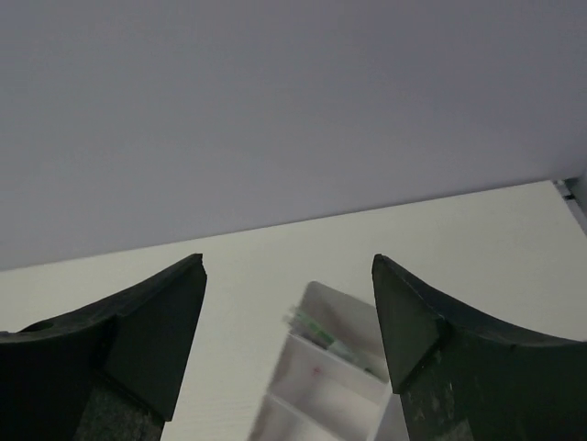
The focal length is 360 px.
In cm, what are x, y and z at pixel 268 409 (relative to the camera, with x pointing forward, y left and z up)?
(31.9, 3.0, -17.0)

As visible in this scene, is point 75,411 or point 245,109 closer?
point 75,411

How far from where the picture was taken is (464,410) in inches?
2.62

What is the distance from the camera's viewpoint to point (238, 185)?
46.8 cm

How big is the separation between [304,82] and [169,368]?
0.31 metres

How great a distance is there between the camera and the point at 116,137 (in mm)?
398

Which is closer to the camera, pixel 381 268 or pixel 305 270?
pixel 381 268

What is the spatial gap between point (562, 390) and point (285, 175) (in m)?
0.42

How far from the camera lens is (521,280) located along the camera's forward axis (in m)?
0.41

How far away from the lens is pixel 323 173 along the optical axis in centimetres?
45.9

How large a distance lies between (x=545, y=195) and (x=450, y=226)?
13.0 cm

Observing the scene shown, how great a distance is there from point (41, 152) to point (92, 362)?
1.438ft

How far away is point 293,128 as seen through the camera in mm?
399

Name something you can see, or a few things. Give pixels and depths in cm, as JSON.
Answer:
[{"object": "green pen", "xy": [321, 333], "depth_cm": 31.3}]

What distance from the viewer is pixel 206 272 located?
1.691 ft

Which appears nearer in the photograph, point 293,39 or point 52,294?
point 293,39

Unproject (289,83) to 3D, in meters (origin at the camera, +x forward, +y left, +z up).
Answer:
(0.355, 0.012, 0.133)

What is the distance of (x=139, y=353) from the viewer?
9.1 centimetres
